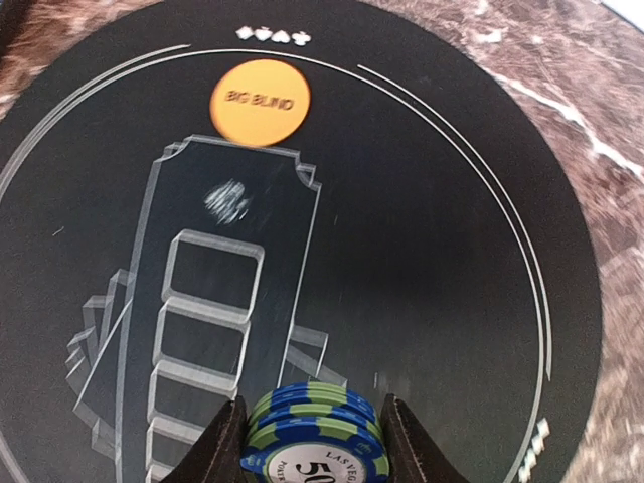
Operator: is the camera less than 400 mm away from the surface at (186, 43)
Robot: yes
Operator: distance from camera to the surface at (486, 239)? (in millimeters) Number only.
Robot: 160
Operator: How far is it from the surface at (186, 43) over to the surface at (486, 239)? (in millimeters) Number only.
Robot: 198
